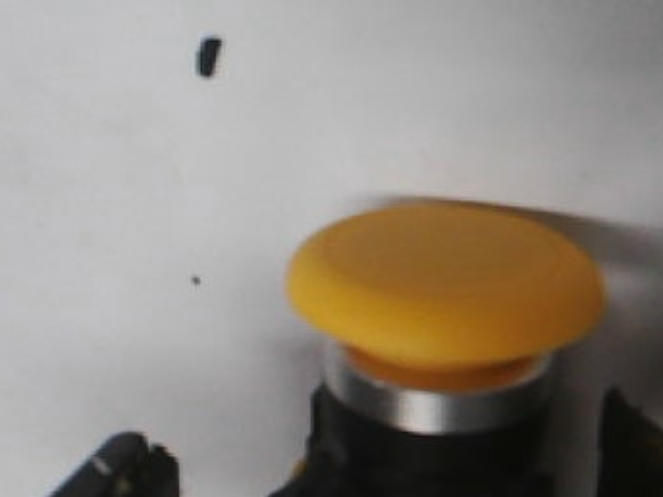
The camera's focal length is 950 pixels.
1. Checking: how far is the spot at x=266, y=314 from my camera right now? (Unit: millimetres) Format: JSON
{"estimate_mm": 148}
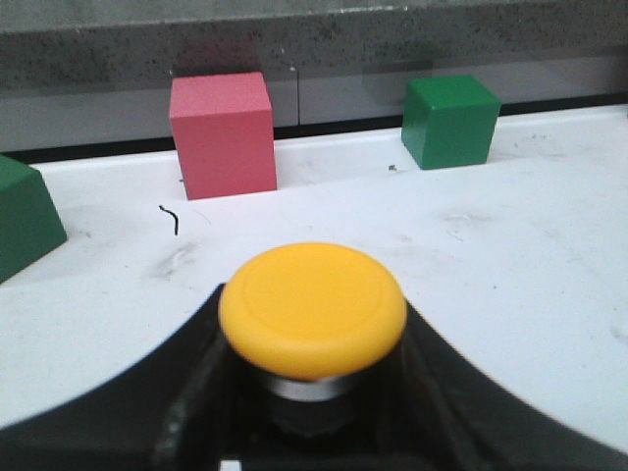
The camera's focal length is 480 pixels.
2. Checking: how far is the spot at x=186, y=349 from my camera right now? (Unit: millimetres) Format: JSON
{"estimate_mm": 85}
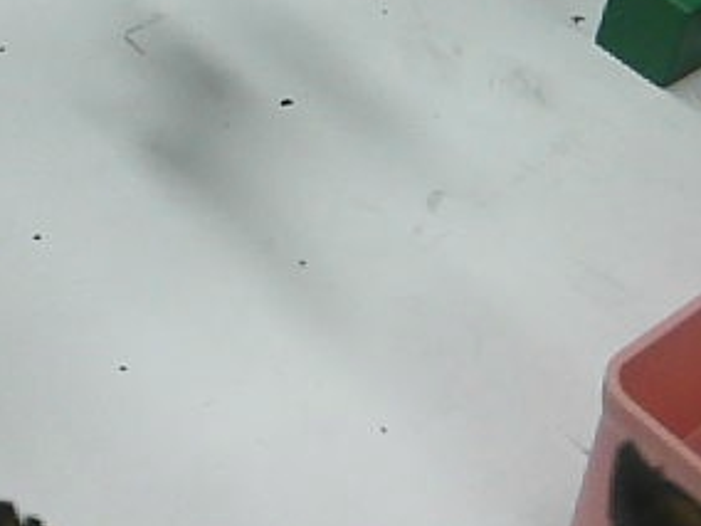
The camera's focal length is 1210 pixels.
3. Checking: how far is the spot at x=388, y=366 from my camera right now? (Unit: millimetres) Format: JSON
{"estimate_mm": 503}
